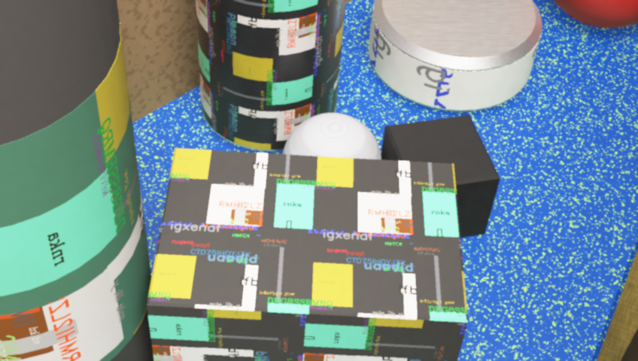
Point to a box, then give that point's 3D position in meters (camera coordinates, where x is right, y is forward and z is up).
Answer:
(307,260), at (-0.004, 0.341, -0.028)

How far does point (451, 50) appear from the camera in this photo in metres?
0.464

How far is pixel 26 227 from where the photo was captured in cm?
26.6

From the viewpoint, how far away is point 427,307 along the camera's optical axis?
0.330 metres

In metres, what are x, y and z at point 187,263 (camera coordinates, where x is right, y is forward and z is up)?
(-0.045, 0.337, -0.029)

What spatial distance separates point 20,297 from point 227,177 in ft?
0.337

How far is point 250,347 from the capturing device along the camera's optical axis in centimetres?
34.3

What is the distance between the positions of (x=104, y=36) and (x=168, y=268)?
0.106 meters

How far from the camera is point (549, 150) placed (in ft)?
1.548

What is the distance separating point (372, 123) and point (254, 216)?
140 mm

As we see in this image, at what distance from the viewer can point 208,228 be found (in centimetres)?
34.8

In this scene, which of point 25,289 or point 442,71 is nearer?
point 25,289

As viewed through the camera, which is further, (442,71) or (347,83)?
(347,83)

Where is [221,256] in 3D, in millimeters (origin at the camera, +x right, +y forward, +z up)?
(-34, 340, -27)

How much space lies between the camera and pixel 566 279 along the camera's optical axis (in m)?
0.419

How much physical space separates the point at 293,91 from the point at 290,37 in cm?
3.1

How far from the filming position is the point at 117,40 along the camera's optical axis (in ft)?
0.877

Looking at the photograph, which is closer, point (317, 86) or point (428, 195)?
point (428, 195)
